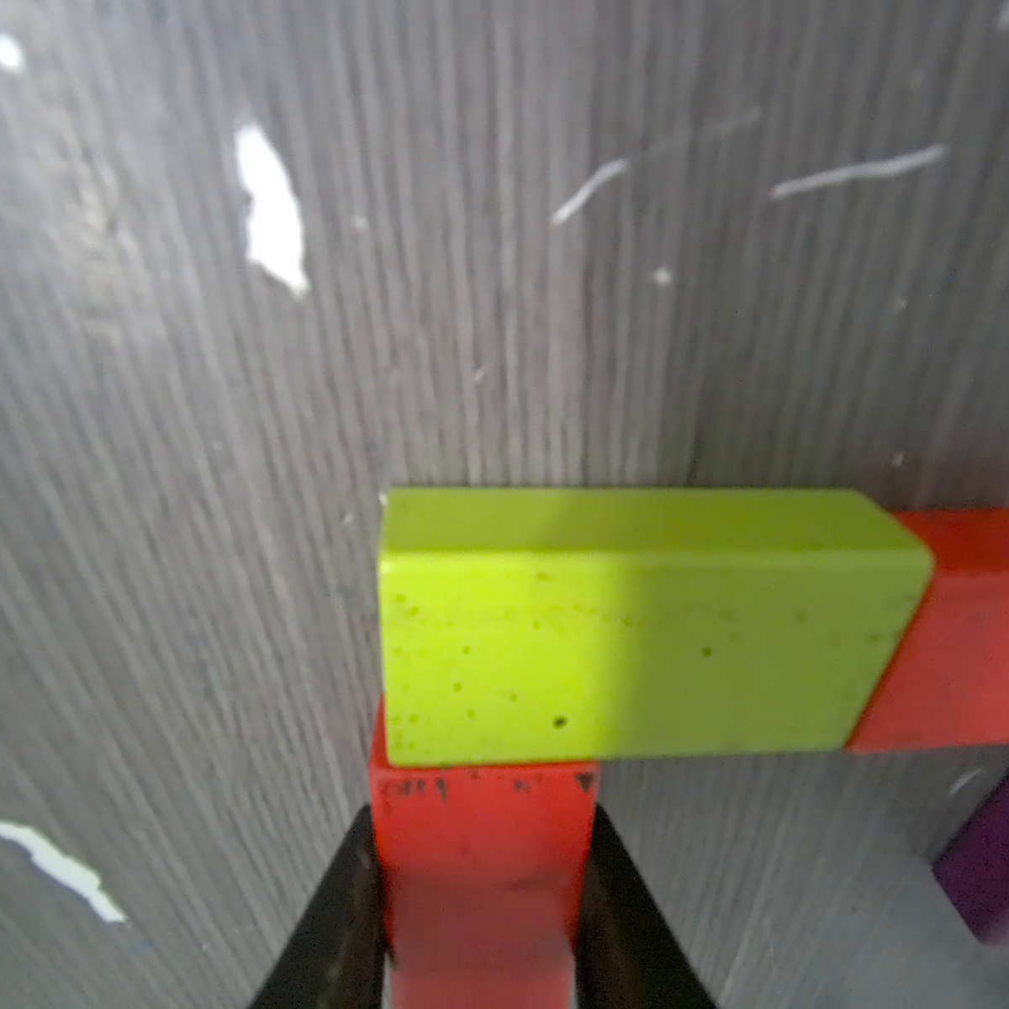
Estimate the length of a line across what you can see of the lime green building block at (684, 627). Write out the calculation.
Physical size: about 5.6 cm
Endpoints: (382, 627), (905, 627)
Size in pixels = 905 - 382 = 523 px
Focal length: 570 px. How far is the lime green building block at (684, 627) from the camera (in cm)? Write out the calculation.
Depth = focal length * physical size / size in pixels = 570 * 5.6 / 523 = 6.1 cm
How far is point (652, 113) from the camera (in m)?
0.050
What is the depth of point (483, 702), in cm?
6.3
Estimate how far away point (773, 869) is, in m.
0.110
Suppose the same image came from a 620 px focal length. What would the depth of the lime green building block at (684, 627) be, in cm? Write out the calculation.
Depth = focal length * physical size / size in pixels = 620 * 5.6 / 523 = 6.6 cm
